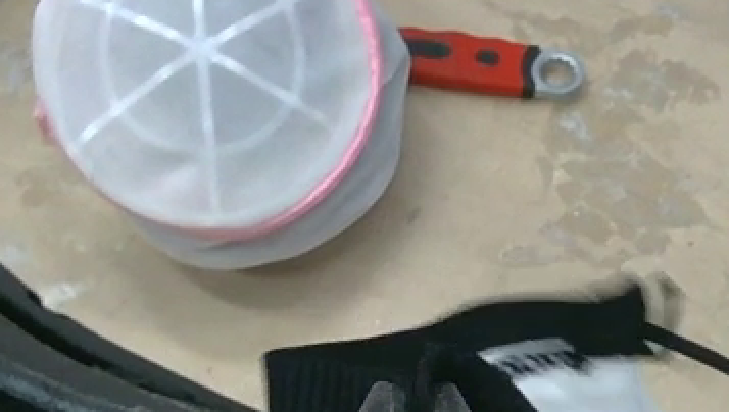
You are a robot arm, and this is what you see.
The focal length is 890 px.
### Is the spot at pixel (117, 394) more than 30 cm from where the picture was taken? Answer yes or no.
no

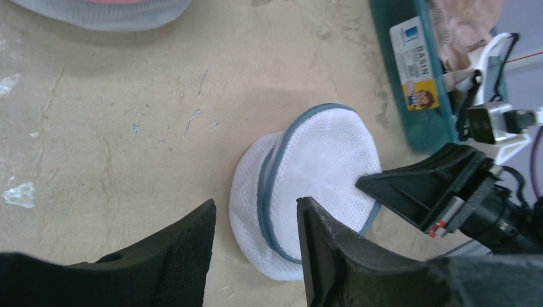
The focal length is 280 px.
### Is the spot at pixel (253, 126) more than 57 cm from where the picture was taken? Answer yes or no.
no

